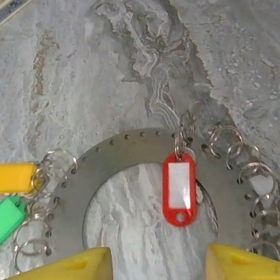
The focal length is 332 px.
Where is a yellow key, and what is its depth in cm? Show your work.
Location: (8, 178)
Edges: (6, 163), (6, 193)
Span in pixels = 193 - 163 = 30 px
Physical span ≈ 2.2 cm
Distance = focal length × physical span / span in pixels = 332 × 2.2 / 30 = 24.3 cm
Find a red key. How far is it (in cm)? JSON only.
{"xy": [179, 189], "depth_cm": 21.6}
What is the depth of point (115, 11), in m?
0.303
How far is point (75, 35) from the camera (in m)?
0.294
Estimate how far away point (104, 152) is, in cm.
23.8
